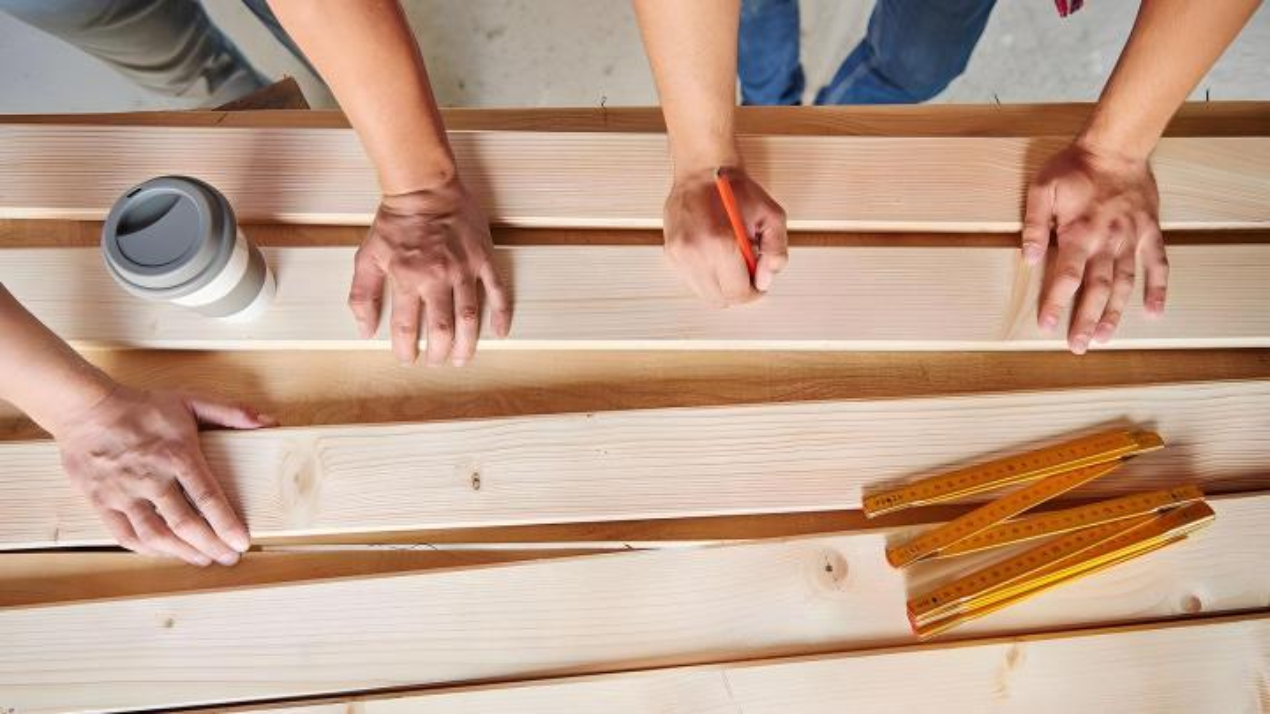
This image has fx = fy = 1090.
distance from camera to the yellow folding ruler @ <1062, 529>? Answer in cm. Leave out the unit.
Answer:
80.3
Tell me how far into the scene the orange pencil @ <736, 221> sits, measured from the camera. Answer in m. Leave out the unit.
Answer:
0.796
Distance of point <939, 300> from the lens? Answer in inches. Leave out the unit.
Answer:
33.4
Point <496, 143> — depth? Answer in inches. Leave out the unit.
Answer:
35.0
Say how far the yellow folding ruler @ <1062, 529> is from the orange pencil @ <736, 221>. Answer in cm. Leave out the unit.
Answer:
32.9
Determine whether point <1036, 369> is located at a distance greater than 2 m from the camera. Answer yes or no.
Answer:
no
